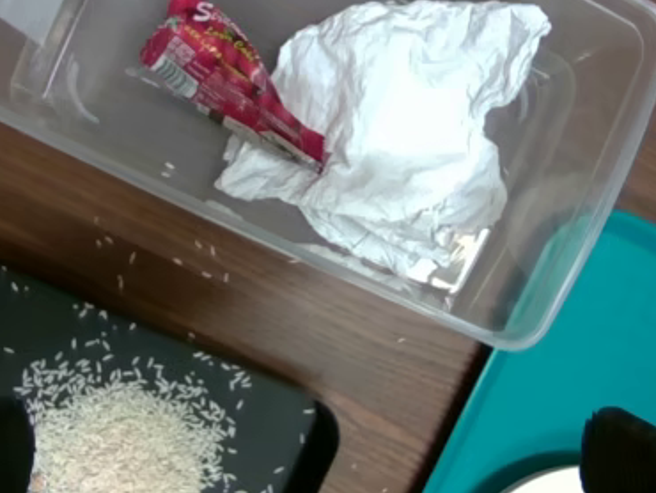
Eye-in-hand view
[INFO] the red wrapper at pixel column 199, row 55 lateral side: Left.
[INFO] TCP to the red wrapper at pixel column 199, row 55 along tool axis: 28.5 cm.
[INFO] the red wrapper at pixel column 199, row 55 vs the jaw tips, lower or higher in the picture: Higher.
